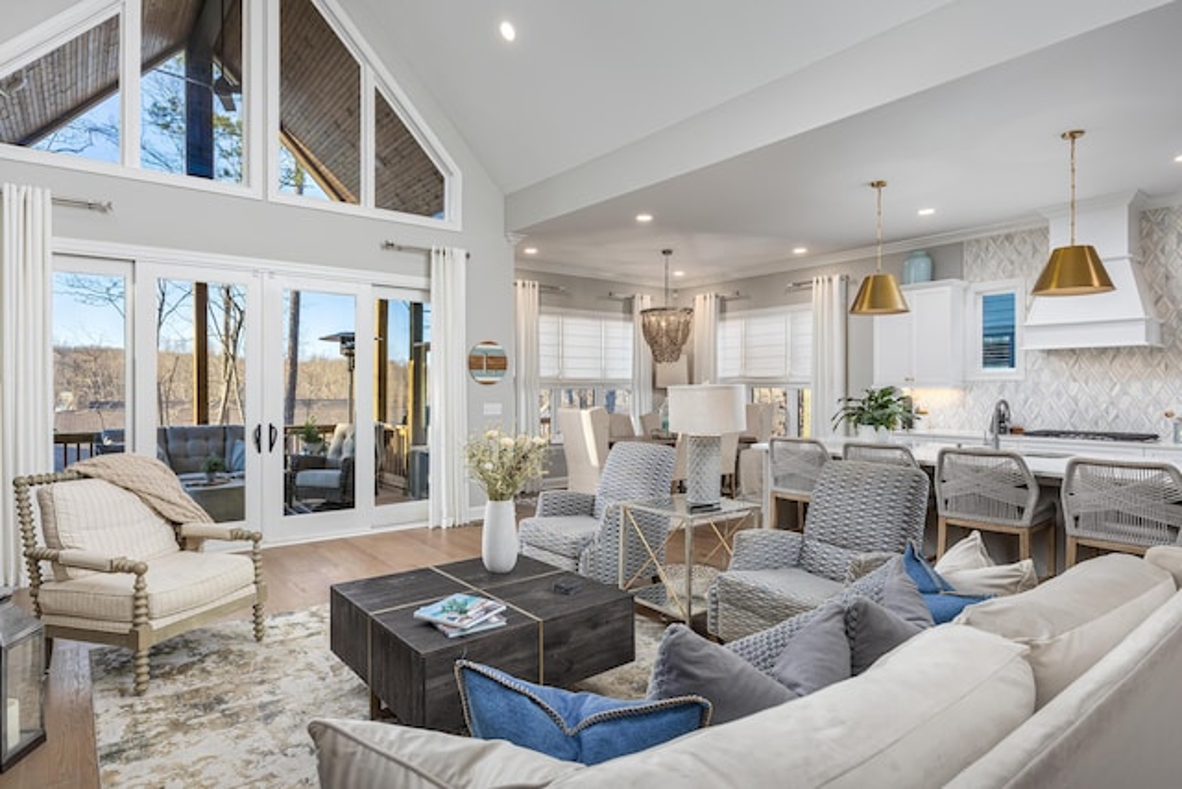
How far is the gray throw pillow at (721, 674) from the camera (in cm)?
100.4
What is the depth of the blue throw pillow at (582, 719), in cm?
96.8
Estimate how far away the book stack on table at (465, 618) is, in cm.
248.2
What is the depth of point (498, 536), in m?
3.074
